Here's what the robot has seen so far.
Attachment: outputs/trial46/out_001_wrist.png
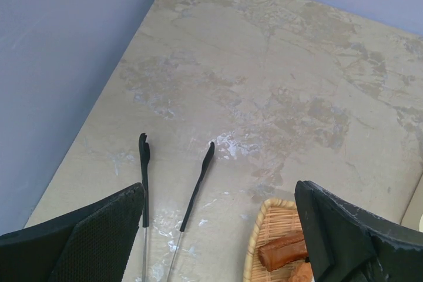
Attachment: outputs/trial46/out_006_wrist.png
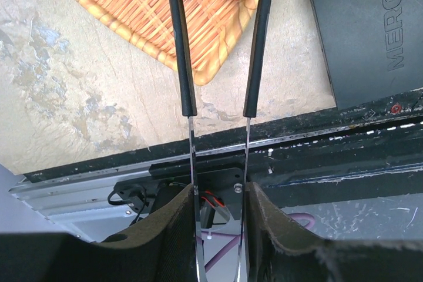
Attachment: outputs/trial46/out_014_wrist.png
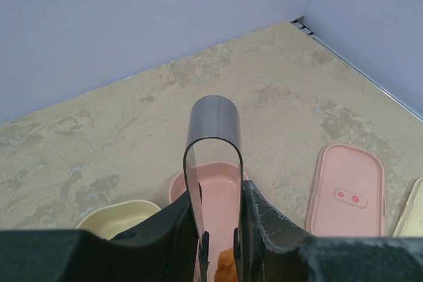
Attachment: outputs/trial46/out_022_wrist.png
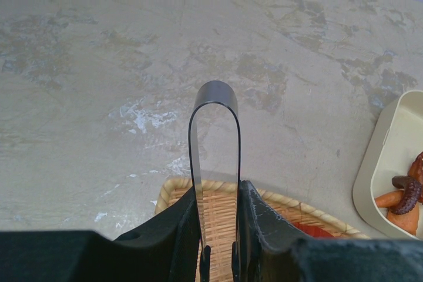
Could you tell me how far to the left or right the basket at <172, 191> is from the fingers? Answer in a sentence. Compared with the fingertips, the basket at <172, 191> sits off to the side by 5.5 centimetres to the left.
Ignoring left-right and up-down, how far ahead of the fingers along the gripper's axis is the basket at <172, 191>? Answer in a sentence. The along-axis distance from the fingertips to the basket at <172, 191> works out to 4.6 centimetres.
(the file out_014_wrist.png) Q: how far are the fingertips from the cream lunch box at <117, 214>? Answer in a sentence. From the fingertips, the distance to the cream lunch box at <117, 214> comes to 21.7 centimetres.
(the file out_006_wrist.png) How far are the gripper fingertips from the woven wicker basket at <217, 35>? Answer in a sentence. The straight-line distance between the gripper tips and the woven wicker basket at <217, 35> is 11.5 centimetres.
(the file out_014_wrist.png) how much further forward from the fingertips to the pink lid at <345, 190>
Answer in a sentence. Depth-wise, along the approach, the pink lid at <345, 190> lies in front of the fingers by 11.3 centimetres.
